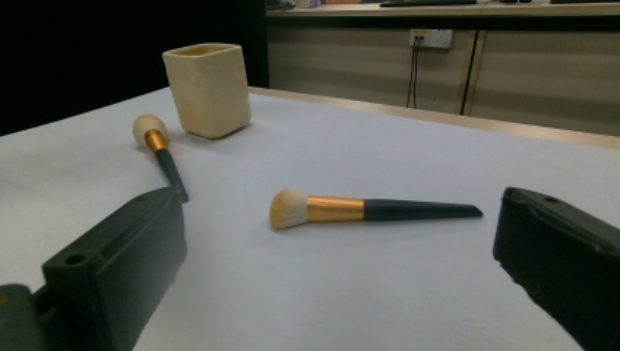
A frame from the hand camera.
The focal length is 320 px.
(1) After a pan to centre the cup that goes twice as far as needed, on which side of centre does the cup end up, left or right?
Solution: Right
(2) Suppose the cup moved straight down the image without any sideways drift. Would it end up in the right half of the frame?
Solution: No
